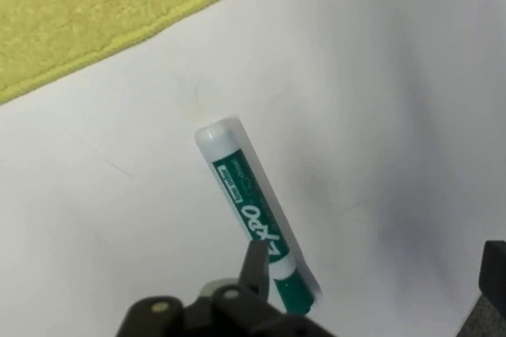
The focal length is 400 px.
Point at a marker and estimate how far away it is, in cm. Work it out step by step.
Location: (255, 215)
Opposite edges: (213, 124), (307, 312)
Size in pixels = √((307 - 213)² + (312 - 124)²) = 210 px
True size ≈ 12.0 cm
Distance = focal length · true size / size in pixels = 400 · 12.0 / 210 = 22.9 cm
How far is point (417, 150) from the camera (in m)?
0.235
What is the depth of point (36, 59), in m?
0.194
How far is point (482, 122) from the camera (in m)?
0.234
